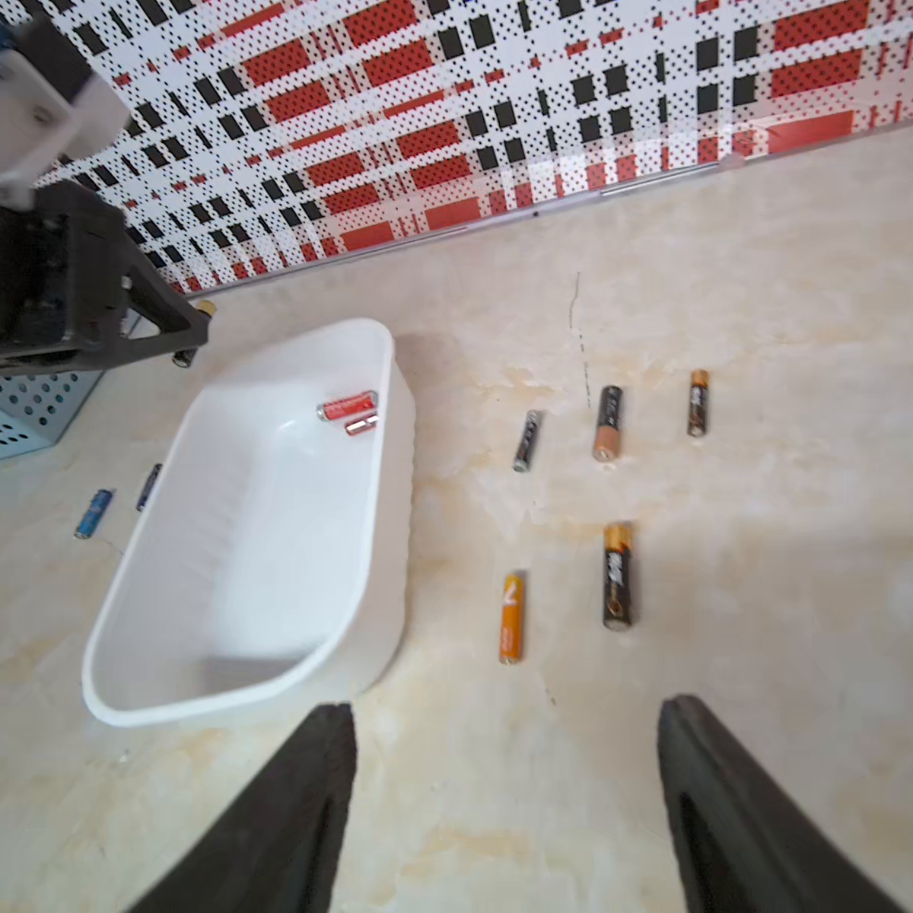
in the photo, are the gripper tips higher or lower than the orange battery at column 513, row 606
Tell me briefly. In the photo, the gripper tips appear lower than the orange battery at column 513, row 606.
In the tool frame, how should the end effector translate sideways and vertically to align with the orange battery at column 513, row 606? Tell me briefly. It's 0.6 centimetres to the right and 10.2 centimetres down.
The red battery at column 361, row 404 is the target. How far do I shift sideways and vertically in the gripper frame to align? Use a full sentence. Move the gripper 11.1 centimetres to the left and 6.0 centimetres down.
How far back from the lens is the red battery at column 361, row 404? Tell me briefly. 39.9 centimetres.
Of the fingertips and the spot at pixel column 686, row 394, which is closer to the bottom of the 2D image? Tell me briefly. The fingertips are nearer the bottom of the 2D image than the spot at pixel column 686, row 394.
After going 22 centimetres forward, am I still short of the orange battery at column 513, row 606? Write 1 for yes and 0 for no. 0
